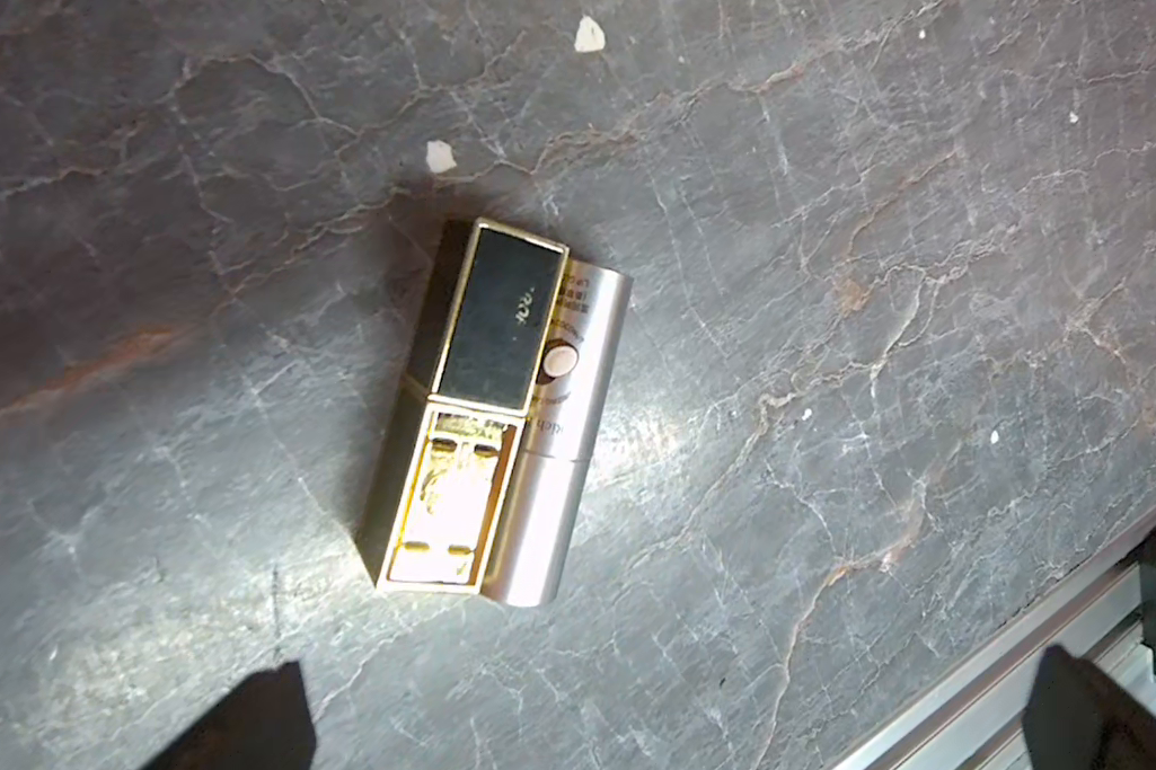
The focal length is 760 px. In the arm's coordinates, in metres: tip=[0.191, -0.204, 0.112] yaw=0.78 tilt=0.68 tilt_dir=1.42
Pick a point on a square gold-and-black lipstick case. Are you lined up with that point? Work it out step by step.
Square gold-and-black lipstick case: pixel (448, 462)
Going straight down, the gripper lands at: (462, 492)
Error right in the picture ≈ -0.003 m
Error up in the picture ≈ 0.007 m
Picture right, in the arm's axes = (cos(yaw), sin(yaw)) = (cos(0.78), sin(0.78)) = (0.711, 0.703)
Picture up, in the arm's axes = (-sin(yaw), cos(yaw)) = (-0.703, 0.711)
Move = error right * picture right + error up * picture up = -0.003 * (0.711, 0.703) + 0.007 * (-0.703, 0.711) = (-0.007, 0.003) m
Target = tip + move = (0.191, -0.204) + (-0.007, 0.003) = (0.184, -0.201) m
Length of the move = sqrt((-0.007)^2 + 0.003^2) = 0.008 m
Lined up (within 0.02 m)? 0.008 < 0.02, so yes
